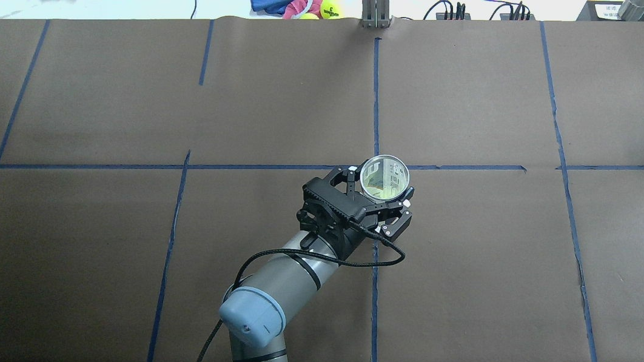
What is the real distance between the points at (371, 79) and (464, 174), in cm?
31.3
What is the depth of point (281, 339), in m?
0.614
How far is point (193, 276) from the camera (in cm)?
81.3
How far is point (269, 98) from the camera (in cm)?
95.5
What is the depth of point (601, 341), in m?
0.776
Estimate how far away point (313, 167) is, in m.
0.898
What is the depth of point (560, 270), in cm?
82.2
